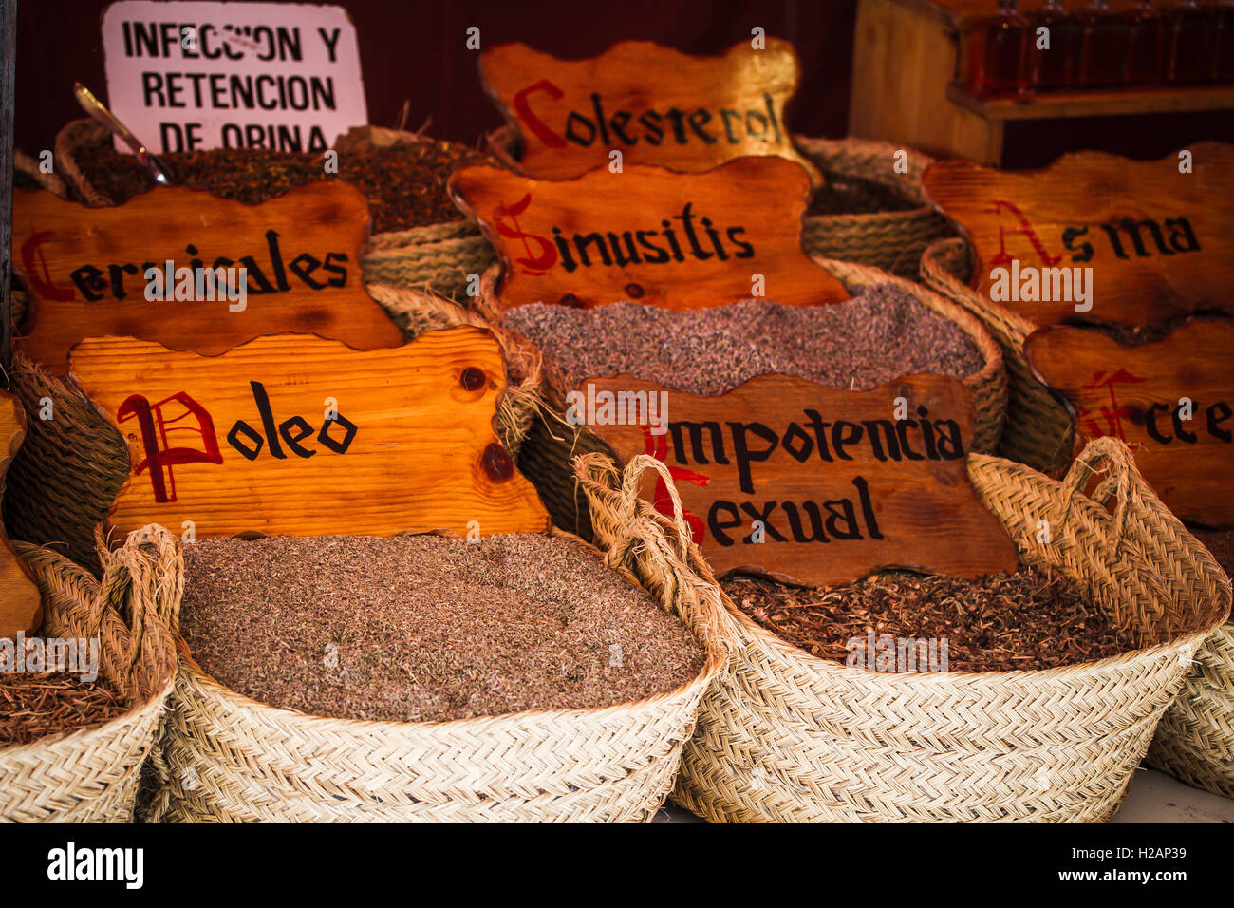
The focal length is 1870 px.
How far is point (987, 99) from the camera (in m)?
1.887
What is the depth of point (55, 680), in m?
1.297
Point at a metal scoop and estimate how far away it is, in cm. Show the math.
Pixel: (122, 134)
Opposite edges: (73, 83), (171, 184)
Apparent size = √((171 − 73)² + (184 − 83)²) = 141 px
Actual size ≈ 13.4 cm
Distance = focal length × actual size ÷ apparent size = 1870 × 13.4 ÷ 141 = 177.7 cm
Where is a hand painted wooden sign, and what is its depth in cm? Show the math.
Pixel: (309, 435)
Opposite edges: (73, 379), (506, 454)
Apparent size = √((506 − 73)² + (454 − 379)²) = 439 px
Actual size ≈ 35.0 cm
Distance = focal length × actual size ÷ apparent size = 1870 × 35.0 ÷ 439 = 149.1 cm
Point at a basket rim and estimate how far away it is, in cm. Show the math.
Pixel: (522, 714)
Opposite edges: (177, 680), (724, 665)
Apparent size = √((724 − 177)² + (680 − 665)²) = 547 px
Actual size ≈ 36.0 cm
Distance = focal length × actual size ÷ apparent size = 1870 × 36.0 ÷ 547 = 123.1 cm
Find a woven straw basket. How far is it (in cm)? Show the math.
Pixel: (435, 755)
Opposite edges: (158, 775), (696, 710)
Apparent size = √((696 − 158)² + (775 − 710)²) = 542 px
Actual size ≈ 35.6 cm
Distance = focal length × actual size ÷ apparent size = 1870 × 35.6 ÷ 542 = 122.8 cm
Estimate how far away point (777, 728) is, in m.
1.314
